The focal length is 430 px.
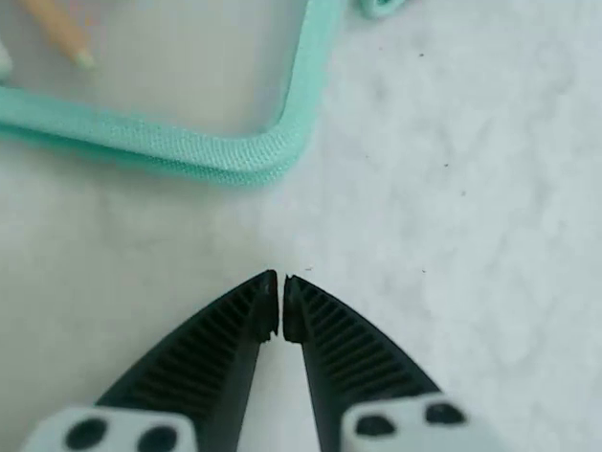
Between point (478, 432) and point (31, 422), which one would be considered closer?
point (478, 432)

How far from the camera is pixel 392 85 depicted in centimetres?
18.0

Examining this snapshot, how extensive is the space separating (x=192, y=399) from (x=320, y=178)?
10.4 centimetres

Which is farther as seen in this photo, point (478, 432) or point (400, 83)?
point (400, 83)

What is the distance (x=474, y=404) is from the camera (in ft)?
0.538

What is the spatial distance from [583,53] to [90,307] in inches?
8.98

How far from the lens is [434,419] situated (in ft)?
0.259

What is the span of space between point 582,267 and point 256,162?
5.55 inches

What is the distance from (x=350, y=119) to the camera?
6.95 inches

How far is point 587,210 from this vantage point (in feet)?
0.594

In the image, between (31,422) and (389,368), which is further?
(31,422)

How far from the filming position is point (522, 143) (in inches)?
7.13

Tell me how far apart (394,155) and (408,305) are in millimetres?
60

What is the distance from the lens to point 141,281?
15.6 centimetres

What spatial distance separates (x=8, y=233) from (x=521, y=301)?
0.194 m

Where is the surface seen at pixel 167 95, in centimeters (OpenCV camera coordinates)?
(-5.0, -4.9, 16.4)

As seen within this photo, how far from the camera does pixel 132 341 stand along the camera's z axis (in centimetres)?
15.3

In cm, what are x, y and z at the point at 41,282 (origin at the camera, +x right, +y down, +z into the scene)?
(-9.0, 2.0, 15.3)

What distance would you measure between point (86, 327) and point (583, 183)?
8.03 inches

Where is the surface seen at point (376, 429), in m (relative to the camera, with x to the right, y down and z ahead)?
(0.013, 0.036, 0.077)

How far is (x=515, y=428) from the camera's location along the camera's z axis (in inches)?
6.48
